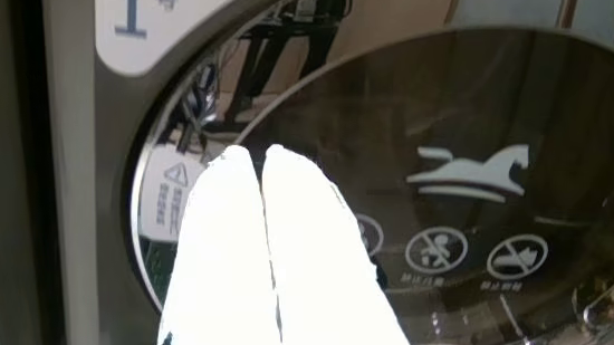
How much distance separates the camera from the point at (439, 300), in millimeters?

~705 mm

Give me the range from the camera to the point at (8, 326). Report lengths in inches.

~29.7 in

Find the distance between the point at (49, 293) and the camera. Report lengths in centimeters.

~77.6 cm

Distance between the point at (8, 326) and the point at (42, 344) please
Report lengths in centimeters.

~7.1 cm

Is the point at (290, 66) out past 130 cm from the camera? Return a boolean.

false

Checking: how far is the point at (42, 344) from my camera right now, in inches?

~32.0 in

